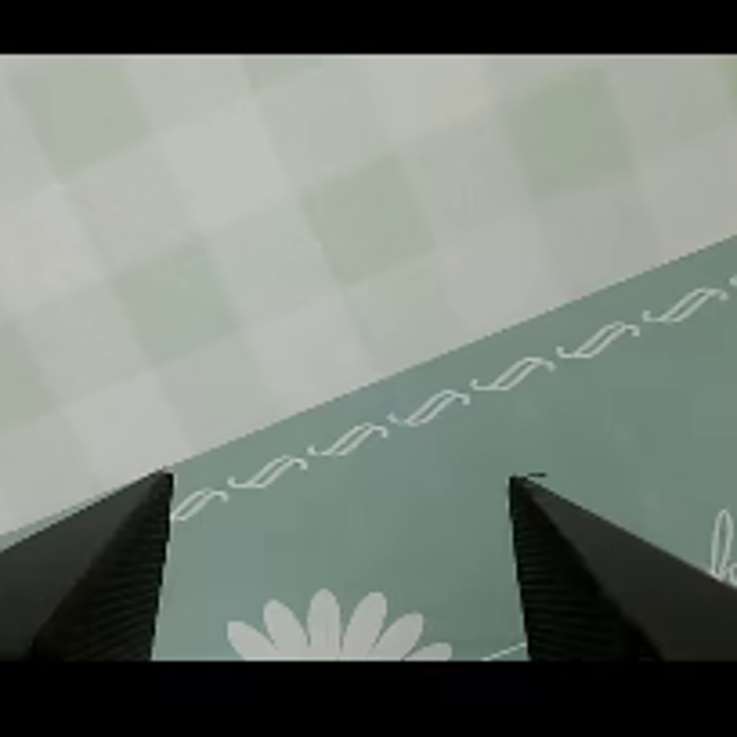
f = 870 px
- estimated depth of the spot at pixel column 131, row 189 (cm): 32
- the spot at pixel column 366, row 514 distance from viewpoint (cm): 35
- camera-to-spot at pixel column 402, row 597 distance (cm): 36
